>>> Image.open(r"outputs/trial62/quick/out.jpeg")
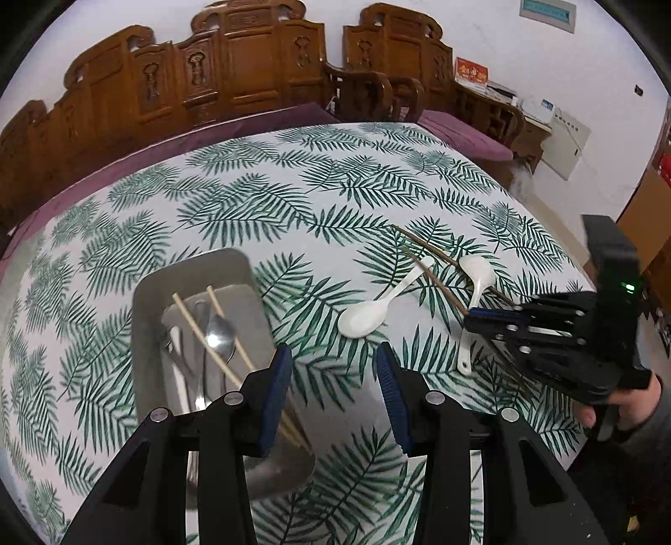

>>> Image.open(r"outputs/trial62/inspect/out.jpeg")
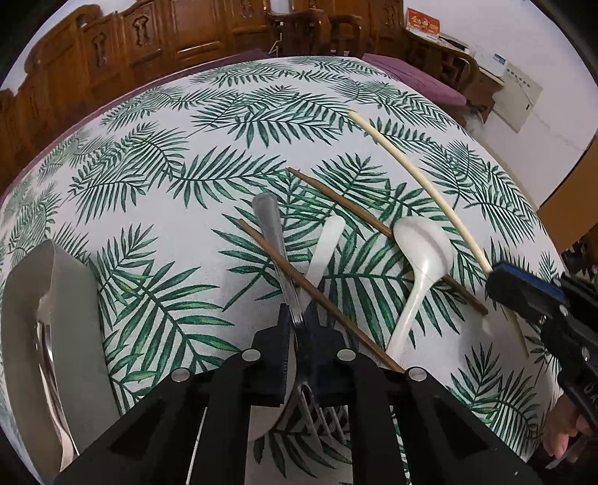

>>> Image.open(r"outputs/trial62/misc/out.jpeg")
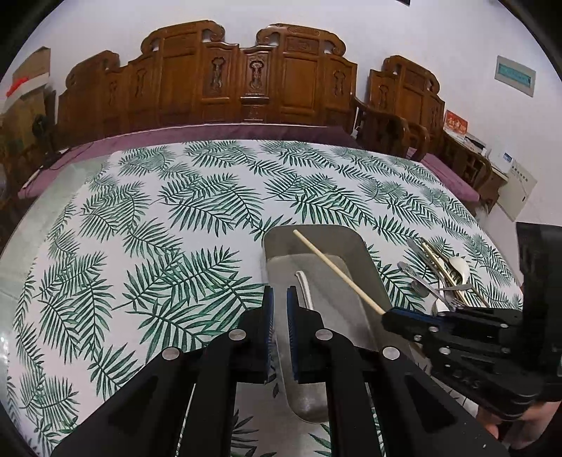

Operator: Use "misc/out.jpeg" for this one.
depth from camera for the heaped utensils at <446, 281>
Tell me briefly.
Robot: Somewhere near 28 centimeters.
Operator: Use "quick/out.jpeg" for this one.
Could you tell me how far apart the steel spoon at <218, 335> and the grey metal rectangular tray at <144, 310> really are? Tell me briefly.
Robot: Roughly 8 centimeters.
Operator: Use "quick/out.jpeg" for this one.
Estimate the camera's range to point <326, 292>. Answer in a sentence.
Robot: I'd estimate 27 centimeters.
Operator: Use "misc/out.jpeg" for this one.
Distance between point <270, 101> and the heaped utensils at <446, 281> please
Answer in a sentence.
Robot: That's roughly 118 centimeters.
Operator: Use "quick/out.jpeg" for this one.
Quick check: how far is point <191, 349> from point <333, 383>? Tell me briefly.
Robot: approx 14 centimeters
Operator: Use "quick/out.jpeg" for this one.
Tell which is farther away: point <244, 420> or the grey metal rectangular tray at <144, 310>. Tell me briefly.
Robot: The grey metal rectangular tray at <144, 310>, I'd say.
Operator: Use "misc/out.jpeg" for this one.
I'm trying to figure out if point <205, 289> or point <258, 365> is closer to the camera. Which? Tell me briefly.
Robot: Point <258, 365>, by the look of it.
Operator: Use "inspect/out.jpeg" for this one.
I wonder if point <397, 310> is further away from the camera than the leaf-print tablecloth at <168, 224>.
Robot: no
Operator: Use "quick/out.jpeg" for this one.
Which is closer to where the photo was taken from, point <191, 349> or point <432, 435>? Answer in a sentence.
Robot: It's point <432, 435>.
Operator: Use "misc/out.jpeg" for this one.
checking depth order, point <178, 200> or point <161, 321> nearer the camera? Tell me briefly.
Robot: Point <161, 321>, I think.
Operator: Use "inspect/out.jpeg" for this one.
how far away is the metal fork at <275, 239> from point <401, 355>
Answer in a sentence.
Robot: It's about 11 centimeters.
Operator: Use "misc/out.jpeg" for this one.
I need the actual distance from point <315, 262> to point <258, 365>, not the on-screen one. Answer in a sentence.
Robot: It comes to 23 centimeters.
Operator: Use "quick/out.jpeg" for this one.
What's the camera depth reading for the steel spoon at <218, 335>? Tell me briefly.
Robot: Maybe 22 centimeters.
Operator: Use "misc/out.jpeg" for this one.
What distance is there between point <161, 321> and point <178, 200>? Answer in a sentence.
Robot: I'd say 23 centimeters.
